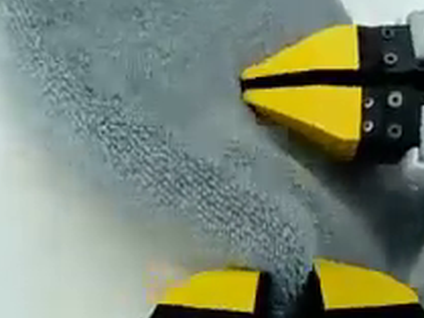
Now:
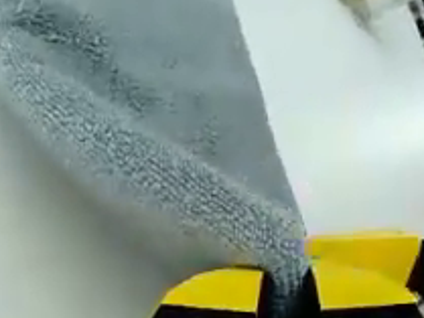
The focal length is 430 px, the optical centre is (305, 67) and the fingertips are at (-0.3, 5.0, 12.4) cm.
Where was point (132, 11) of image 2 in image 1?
out of view
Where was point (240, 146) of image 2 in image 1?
[304, 20]
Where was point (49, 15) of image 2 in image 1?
out of view
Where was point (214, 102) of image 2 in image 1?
out of view
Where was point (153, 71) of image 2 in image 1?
out of view
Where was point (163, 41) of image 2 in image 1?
out of view
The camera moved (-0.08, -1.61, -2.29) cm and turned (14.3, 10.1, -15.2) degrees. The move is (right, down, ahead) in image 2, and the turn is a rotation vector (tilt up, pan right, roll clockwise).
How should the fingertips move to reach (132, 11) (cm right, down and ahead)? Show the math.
Same point in image 1: out of view, so can't triangulate
Depth by eye ≈ 19.6 cm
Right of the camera ≈ -8.4 cm
Down from the camera ≈ -2.7 cm
Offset = (right, down, depth) - fingertips = (-8.4, -2.7, 19.6) - (-0.3, 5.0, 12.4) = (-8.1, -7.7, 7.2) cm
Between the fingers? no
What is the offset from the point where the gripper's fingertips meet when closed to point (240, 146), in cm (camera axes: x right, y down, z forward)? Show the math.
Same point in image 1: (304, 20)
Lens distortion: too large to triangulate
Depth by eye ≈ 23.6 cm
Right of the camera ≈ -3.6 cm
Down from the camera ≈ 4.5 cm
Offset = (right, down, depth) - fingertips = (-3.6, 4.5, 23.6) - (-0.3, 5.0, 12.4) = (-3.3, -0.5, 11.2) cm
Between the fingers? no
